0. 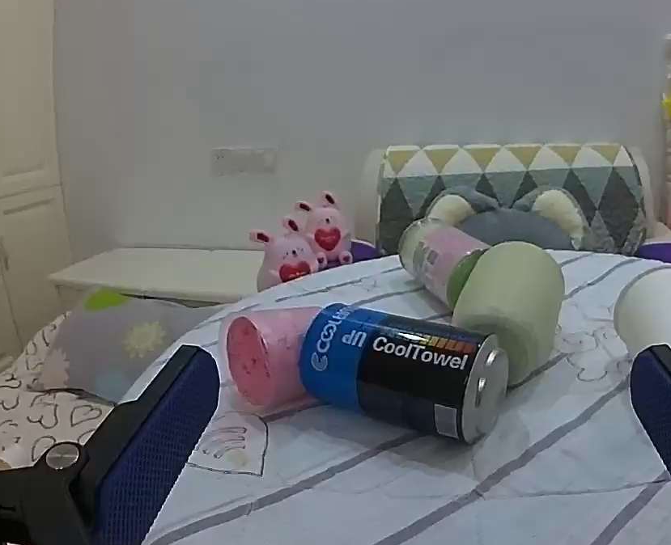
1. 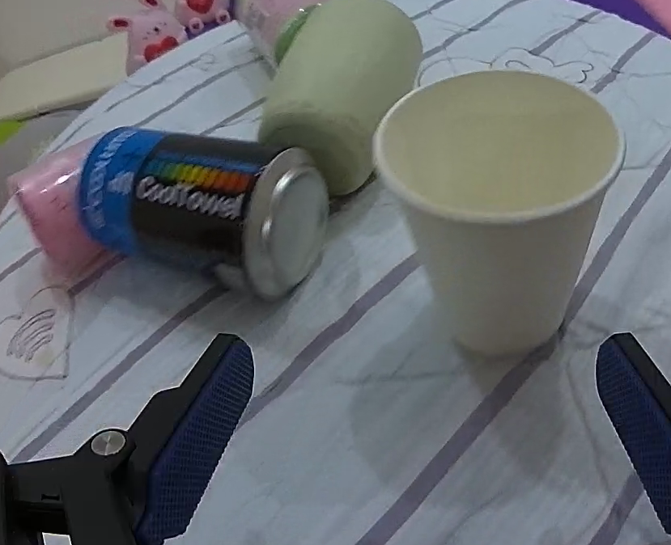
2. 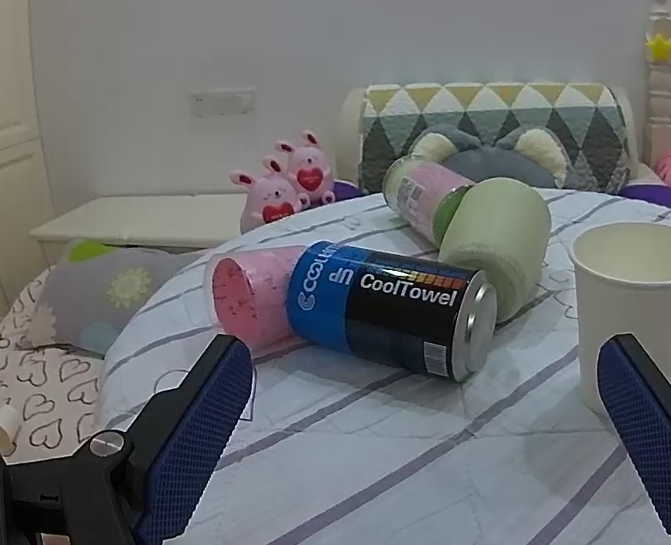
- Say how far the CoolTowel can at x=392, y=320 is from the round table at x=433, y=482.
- about 8.9 cm
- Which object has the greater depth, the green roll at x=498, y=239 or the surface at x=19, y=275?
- the surface at x=19, y=275
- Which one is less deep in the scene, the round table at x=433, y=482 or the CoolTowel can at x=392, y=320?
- the round table
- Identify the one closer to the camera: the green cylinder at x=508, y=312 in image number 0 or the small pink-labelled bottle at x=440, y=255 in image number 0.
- the green cylinder
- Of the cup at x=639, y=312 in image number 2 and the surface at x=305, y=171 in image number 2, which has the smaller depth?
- the cup at x=639, y=312 in image number 2
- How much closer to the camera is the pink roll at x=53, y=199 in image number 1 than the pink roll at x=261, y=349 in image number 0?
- 7.6 cm
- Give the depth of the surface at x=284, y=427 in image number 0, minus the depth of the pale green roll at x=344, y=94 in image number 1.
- 7.2 cm
